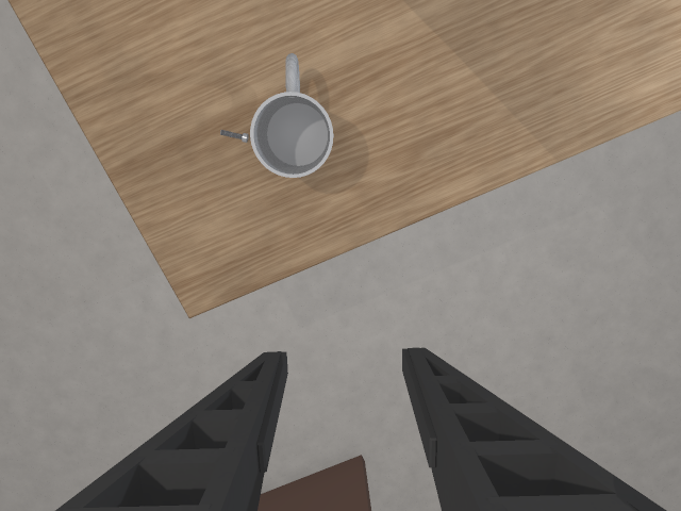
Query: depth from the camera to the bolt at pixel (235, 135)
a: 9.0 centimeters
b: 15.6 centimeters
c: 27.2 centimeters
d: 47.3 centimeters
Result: d
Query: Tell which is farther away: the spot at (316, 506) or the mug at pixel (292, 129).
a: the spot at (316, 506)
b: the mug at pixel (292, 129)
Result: a
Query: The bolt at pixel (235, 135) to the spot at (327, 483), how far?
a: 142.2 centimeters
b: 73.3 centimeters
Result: a
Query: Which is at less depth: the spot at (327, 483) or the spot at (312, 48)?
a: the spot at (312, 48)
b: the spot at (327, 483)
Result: a
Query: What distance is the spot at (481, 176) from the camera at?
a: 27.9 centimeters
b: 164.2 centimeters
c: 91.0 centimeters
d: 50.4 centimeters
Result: d
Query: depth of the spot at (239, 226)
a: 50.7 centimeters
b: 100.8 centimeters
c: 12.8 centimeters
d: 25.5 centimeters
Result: a
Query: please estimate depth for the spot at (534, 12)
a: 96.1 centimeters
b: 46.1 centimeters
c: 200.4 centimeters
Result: b
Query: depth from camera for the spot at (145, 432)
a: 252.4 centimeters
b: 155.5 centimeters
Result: b
